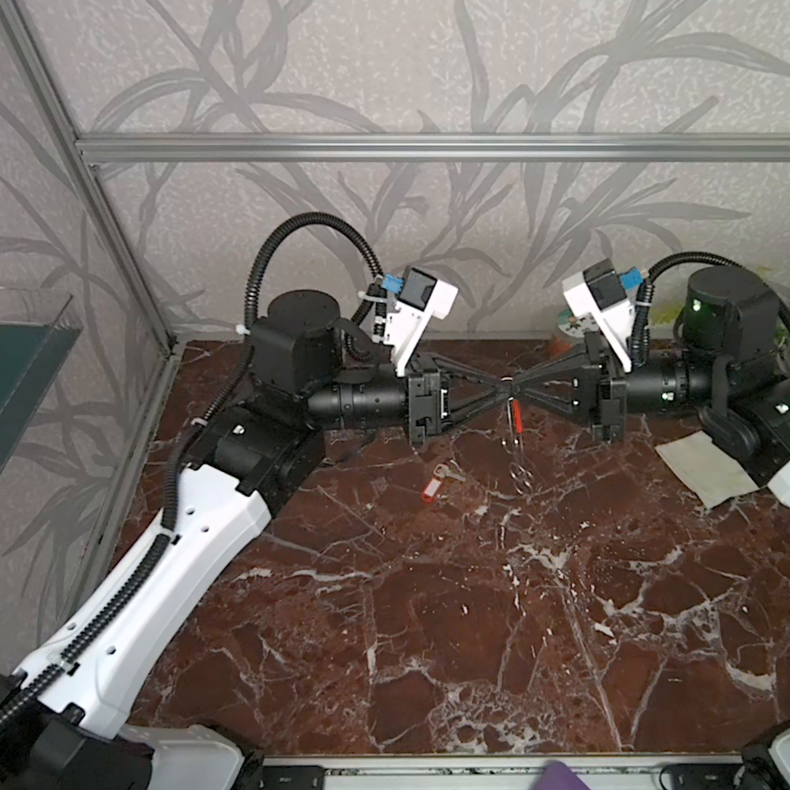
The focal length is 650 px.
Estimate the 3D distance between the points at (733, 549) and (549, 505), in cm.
27.7
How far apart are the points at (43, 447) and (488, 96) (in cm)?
81.4
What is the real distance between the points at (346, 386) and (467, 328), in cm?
73.6
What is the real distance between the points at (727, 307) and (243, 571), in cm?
74.3
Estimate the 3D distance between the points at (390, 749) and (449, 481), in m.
0.389
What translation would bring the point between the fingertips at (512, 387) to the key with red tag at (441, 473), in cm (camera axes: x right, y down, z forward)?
-7.1, 13.4, 43.7
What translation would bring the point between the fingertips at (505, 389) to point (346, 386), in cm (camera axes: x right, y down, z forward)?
-14.0, -0.2, -4.9
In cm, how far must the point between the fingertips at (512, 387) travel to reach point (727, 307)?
19.9
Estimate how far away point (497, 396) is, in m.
0.599
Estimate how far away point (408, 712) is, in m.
0.820
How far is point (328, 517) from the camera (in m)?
0.999
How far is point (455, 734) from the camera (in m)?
0.801
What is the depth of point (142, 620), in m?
0.427
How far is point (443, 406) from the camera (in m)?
0.585
